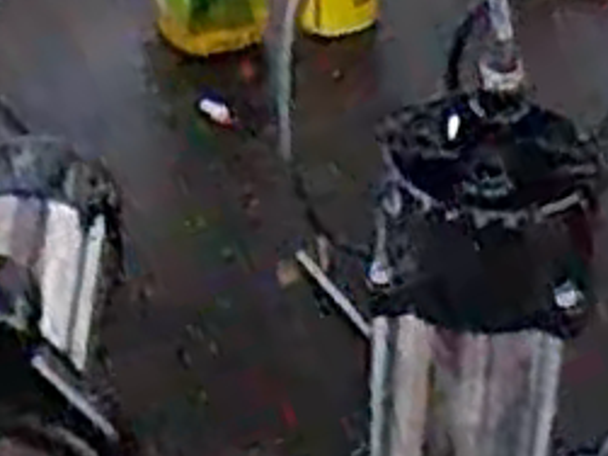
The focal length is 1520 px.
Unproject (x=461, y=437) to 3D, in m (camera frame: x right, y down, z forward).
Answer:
(0.069, 0.092, 0.665)

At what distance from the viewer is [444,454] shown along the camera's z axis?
2.228 ft

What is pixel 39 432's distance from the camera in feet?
2.207

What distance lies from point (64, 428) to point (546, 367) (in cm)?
21.3

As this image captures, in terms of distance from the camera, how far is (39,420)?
2.195 feet

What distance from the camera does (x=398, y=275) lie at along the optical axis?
23.85 inches

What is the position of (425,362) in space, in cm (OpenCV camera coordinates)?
(5.4, 6.0, 67.5)

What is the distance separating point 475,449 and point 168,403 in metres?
0.176

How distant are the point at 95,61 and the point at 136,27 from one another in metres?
0.042

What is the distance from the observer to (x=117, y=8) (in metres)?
1.140

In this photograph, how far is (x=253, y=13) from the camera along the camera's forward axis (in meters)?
1.059

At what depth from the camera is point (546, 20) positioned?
3.782 ft

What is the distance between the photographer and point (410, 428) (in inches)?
27.27

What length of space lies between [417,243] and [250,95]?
17.02 inches

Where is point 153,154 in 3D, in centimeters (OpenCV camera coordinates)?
(-10.0, -4.9, 105.2)

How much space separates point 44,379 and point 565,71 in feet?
1.988

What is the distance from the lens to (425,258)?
1.981 ft
